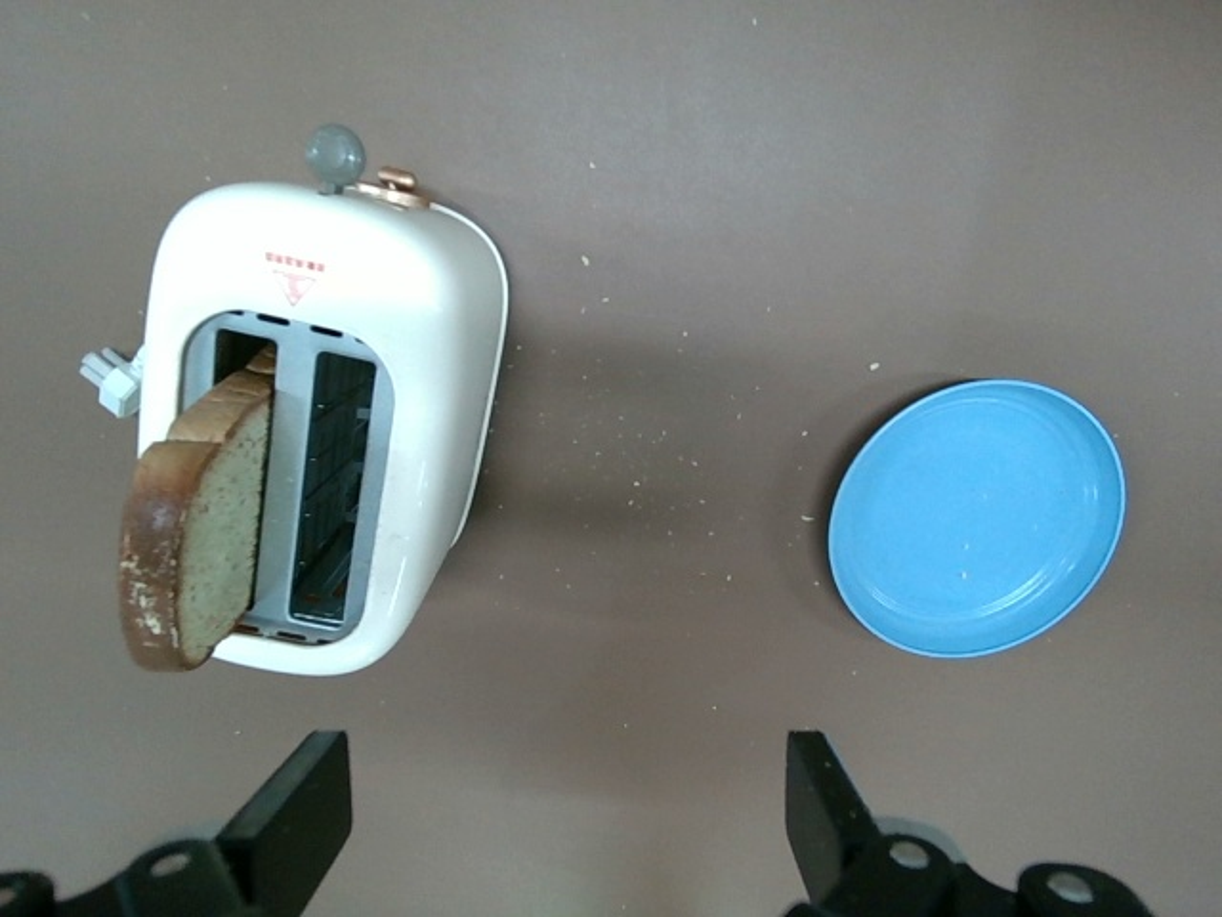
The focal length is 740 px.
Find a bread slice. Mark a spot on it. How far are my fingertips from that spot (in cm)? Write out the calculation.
Where the fingertips would meet: at (571, 746), depth ~ 16.4 cm
Bread slice: at (188, 553), depth ~ 26.4 cm
Forward = object depth - fingertip depth = 26.4 - 16.4 = 10.0 cm
Right of the fingertips ~ -14.4 cm
Down from the fingertips ~ -3.1 cm
Total distance = sqrt(forward**2 + right**2 + down**2) = sqrt(10.0**2 + (-14.4)**2 + (-3.1)**2) = 17.8 cm
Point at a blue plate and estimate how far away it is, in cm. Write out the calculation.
Position in the image: (978, 514)
Opposite edges: (867, 627), (1085, 410)
Size in the image = sqrt((1085 - 867)**2 + (627 - 410)**2) = 308 px
Actual size ~ 19.9 cm
Depth = focal length * actual size / size in the image = 740 * 19.9 / 308 = 47.8 cm
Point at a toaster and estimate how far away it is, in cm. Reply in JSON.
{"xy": [375, 291], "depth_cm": 29.8}
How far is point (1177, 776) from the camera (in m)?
0.58
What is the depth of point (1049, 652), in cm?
54.8
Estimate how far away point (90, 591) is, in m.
0.52
